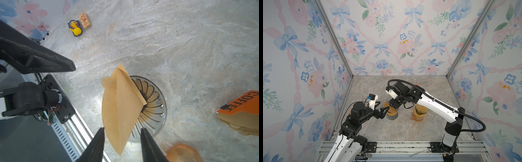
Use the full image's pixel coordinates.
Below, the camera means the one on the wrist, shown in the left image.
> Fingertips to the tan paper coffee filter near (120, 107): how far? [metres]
0.045
